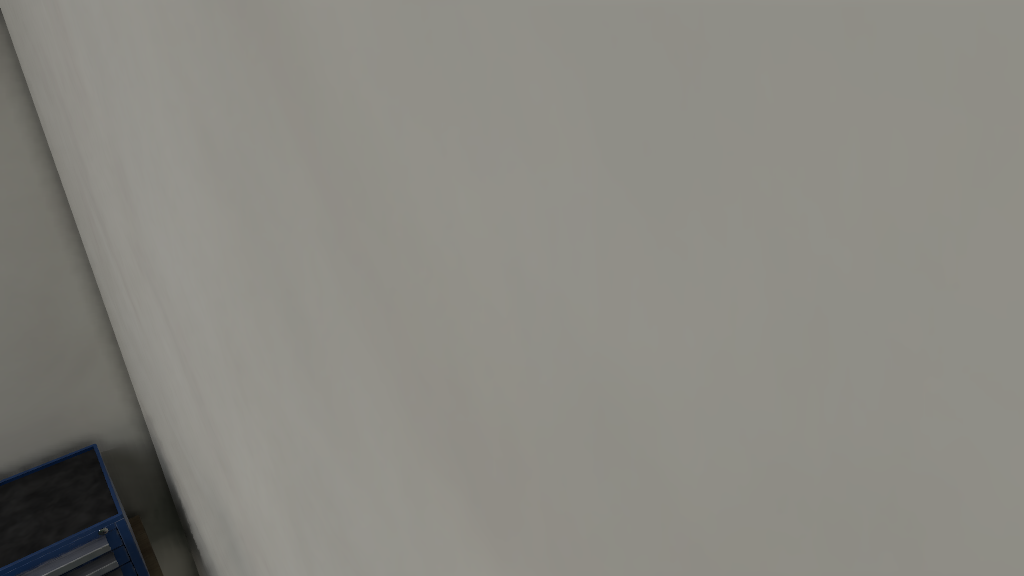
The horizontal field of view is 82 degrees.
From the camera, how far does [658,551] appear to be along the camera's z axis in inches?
6.14

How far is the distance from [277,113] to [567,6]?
181mm

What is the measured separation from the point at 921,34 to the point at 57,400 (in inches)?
79.16

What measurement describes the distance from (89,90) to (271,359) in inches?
18.33

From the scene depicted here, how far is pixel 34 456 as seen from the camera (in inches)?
63.72

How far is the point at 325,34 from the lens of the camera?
0.678 ft

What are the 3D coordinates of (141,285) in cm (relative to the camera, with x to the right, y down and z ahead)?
(-51.9, -0.4, 82.8)

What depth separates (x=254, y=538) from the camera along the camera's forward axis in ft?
2.44

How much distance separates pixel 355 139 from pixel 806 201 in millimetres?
161

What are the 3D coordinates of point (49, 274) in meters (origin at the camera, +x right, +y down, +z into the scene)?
(-1.134, -0.033, 1.450)

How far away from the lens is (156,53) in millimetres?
386

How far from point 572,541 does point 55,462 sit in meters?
1.96

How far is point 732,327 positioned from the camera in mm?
118

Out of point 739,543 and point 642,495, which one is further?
point 642,495

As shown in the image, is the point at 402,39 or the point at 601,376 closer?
the point at 601,376

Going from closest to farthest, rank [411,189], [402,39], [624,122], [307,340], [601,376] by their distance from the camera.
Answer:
[624,122] → [601,376] → [402,39] → [411,189] → [307,340]

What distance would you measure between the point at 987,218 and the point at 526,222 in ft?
0.32

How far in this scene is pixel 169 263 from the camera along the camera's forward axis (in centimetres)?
59.6

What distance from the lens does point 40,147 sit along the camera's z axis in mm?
1328

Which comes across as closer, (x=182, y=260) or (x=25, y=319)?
(x=182, y=260)

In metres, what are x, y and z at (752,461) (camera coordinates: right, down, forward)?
(0.050, 0.036, 0.124)

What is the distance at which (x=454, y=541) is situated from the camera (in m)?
0.26

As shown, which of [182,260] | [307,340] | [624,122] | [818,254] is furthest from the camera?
[182,260]
